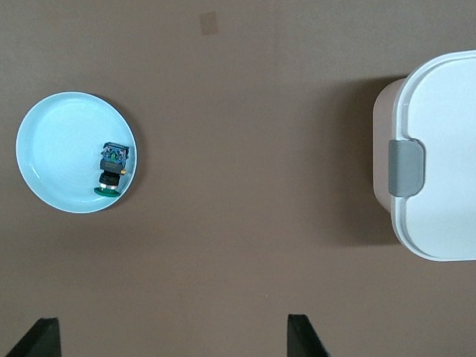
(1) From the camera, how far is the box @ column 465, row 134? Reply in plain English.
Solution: From the viewpoint of this photo, the box @ column 465, row 134 is 40.6 cm away.
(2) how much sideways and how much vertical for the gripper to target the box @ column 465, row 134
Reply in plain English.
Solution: You point straight at the box @ column 465, row 134 after moving 29.2 cm right and 8.7 cm up.
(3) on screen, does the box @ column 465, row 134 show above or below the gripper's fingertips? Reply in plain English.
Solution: In the photo, the box @ column 465, row 134 is above the gripper's fingertips.
